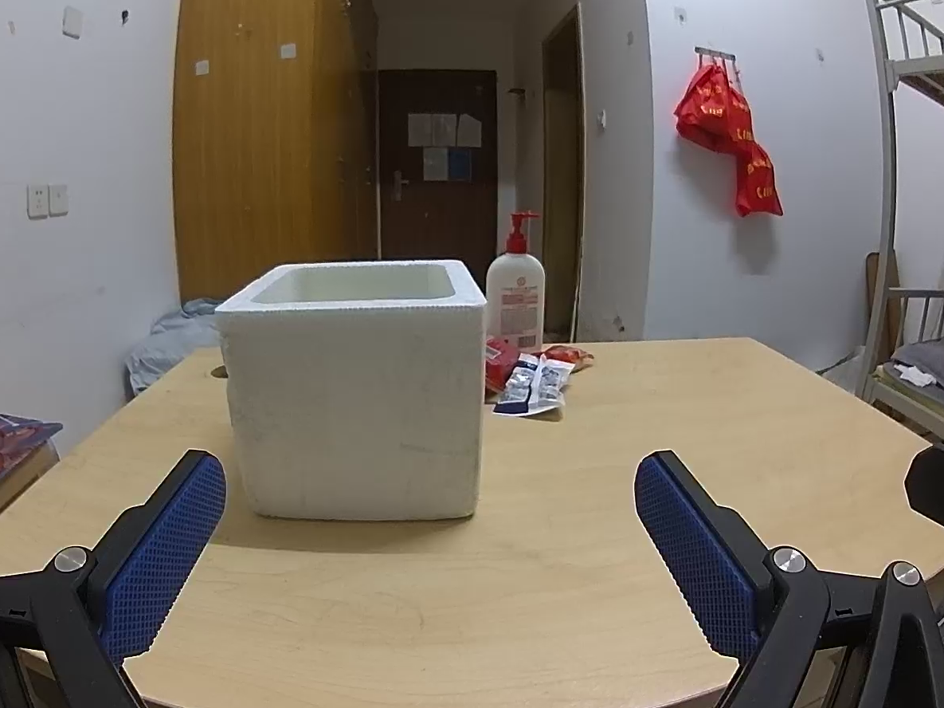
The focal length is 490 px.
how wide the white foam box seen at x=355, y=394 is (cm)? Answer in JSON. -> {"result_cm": 17.2}
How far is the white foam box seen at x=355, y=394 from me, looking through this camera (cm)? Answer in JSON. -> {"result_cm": 31.0}
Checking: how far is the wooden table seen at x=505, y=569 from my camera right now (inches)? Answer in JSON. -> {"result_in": 11.2}
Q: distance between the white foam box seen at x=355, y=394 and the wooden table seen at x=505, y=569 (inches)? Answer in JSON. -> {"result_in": 6.0}
